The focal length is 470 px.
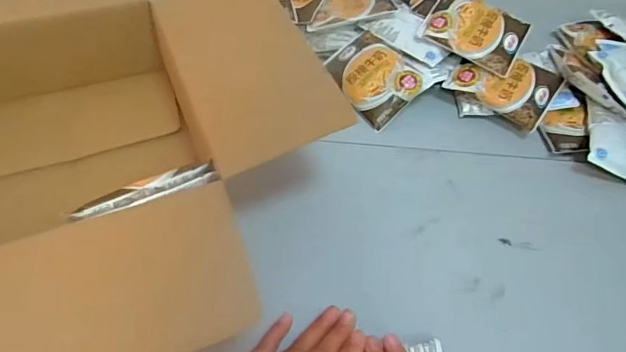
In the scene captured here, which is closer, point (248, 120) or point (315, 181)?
point (248, 120)

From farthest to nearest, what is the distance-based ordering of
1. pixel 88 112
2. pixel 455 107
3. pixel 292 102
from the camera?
pixel 455 107, pixel 88 112, pixel 292 102

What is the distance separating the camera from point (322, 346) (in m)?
0.40

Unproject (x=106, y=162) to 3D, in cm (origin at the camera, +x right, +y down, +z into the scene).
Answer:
(-25.0, -1.6, 56.7)

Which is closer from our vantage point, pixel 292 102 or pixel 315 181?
pixel 292 102

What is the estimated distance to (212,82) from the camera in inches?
18.93

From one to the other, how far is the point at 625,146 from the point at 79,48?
0.68 meters

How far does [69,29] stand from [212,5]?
174mm

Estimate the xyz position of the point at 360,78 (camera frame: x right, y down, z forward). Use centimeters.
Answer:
(6.4, -13.2, 63.5)

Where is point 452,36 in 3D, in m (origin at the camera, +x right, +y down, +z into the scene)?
(0.189, -0.189, 0.636)

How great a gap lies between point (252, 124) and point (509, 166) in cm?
33.5

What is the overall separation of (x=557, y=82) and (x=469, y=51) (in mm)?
127

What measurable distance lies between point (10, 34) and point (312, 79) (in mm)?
356

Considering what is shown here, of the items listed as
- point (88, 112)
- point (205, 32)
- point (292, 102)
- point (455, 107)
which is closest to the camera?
point (292, 102)

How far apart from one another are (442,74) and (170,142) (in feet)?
1.23

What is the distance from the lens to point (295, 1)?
715 mm

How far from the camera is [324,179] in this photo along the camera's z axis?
55.9 centimetres

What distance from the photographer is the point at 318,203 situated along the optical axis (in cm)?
56.3

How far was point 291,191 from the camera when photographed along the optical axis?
1.830 feet

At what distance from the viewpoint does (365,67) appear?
0.64m

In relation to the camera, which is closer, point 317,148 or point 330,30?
point 317,148

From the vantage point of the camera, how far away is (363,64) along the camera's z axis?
2.104 ft

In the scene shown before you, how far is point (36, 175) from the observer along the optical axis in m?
0.54
